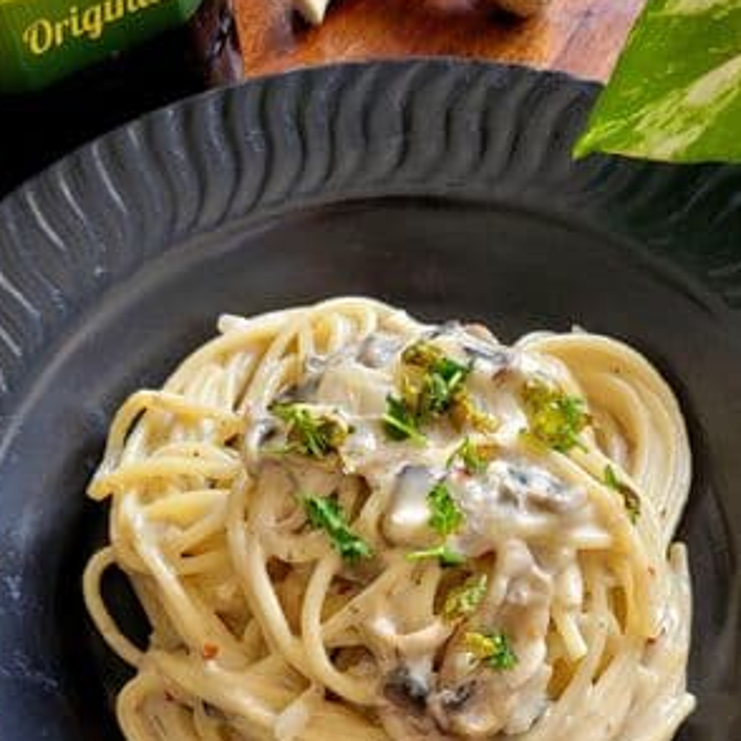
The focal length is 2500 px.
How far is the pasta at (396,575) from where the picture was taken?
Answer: 53.1 centimetres
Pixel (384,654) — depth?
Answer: 52.9 centimetres
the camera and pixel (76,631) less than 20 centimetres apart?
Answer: nope
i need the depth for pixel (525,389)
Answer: 54.6 centimetres
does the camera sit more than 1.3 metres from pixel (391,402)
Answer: nope
